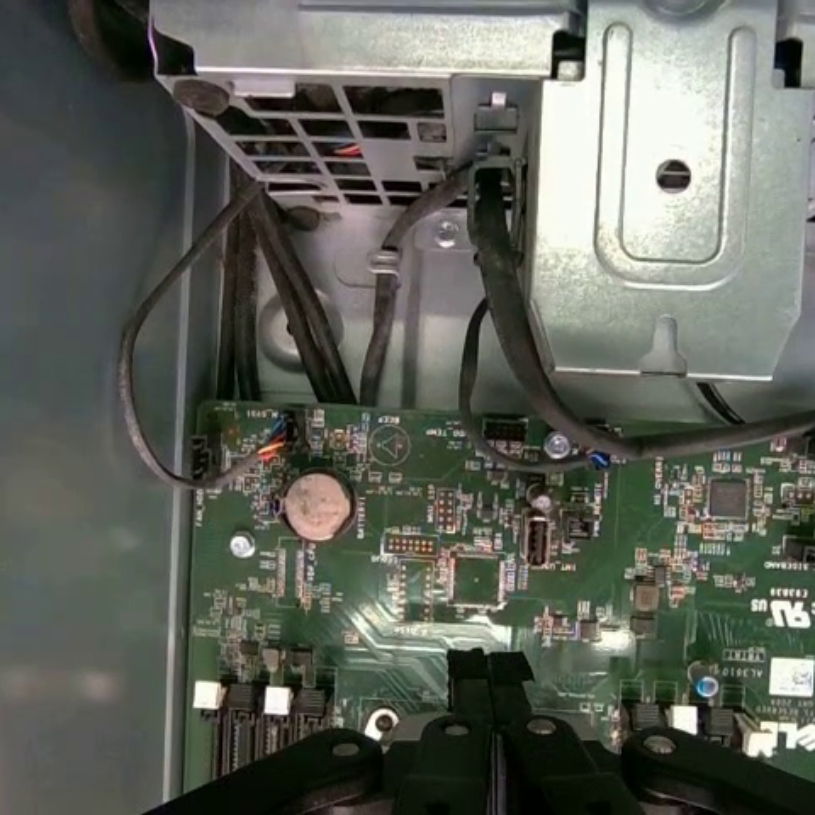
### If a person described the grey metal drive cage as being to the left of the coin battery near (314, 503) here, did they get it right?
No

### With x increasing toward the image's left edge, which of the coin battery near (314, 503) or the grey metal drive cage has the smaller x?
The grey metal drive cage

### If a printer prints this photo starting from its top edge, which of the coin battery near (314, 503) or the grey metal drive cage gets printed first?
The grey metal drive cage

